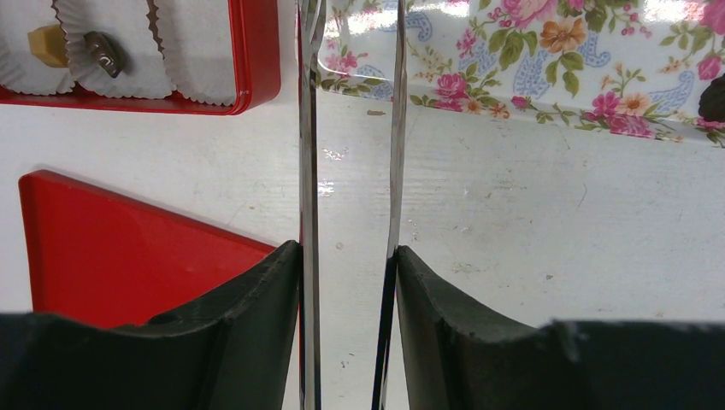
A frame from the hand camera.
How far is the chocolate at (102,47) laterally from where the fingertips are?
Left: 6.6 inches.
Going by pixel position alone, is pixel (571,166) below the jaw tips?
No.
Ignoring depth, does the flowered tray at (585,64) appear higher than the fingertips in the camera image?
Yes.
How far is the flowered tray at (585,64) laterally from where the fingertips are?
Right: 5.5 inches.
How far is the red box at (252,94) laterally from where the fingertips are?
Left: 2.2 inches.
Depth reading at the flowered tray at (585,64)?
8.8 inches.
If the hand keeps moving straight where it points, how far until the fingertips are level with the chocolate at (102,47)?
6.0 inches.
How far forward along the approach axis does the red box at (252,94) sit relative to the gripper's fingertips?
3.9 inches.
